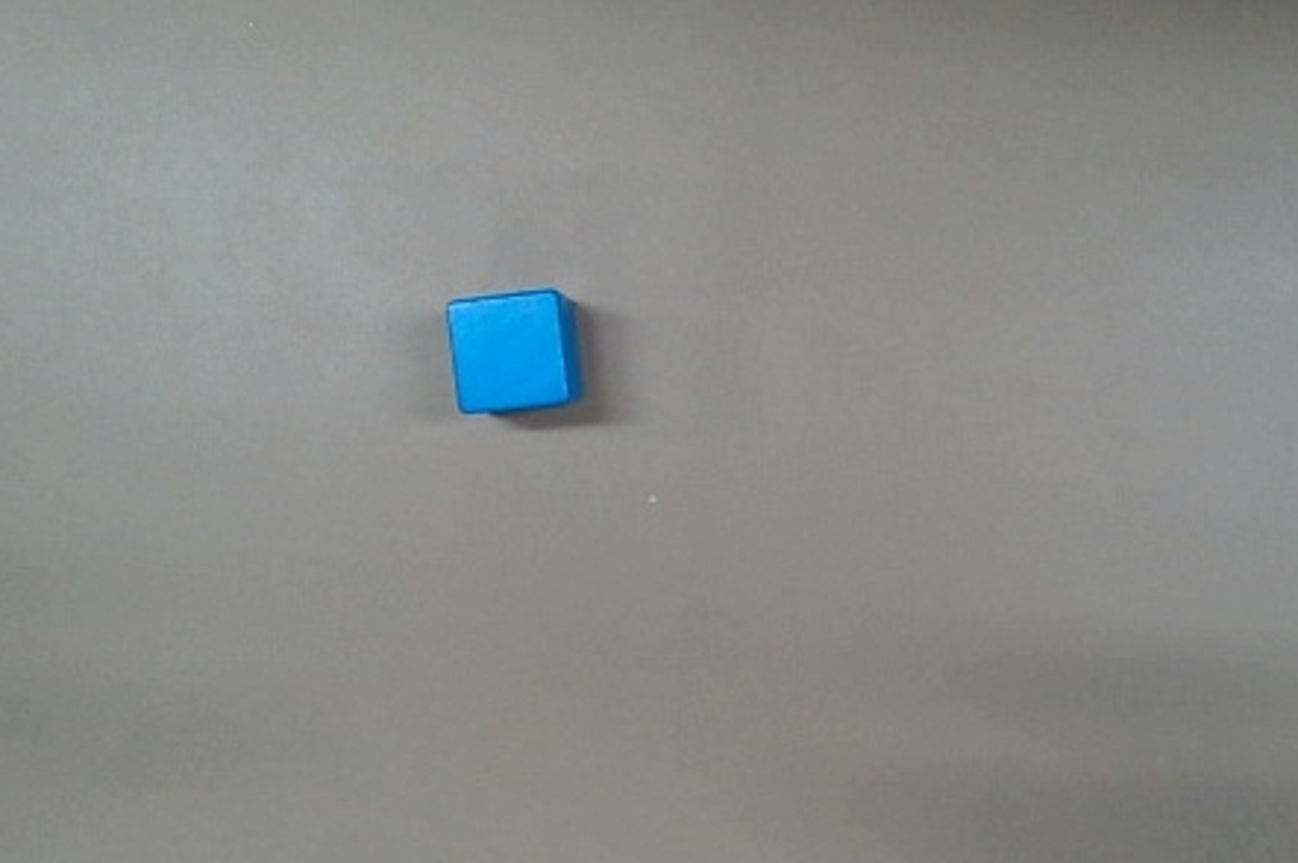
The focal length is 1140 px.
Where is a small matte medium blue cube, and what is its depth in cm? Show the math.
Position in the image: (515, 341)
Opposite edges: (454, 359), (580, 344)
Apparent size = √((580 − 454)² + (359 − 344)²) = 127 px
Physical size ≈ 5.6 cm
Depth = focal length × physical size ÷ apparent size = 1140 × 5.6 ÷ 127 = 50.3 cm
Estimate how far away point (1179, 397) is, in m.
0.53
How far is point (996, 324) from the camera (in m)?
0.53
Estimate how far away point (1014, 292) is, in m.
0.53
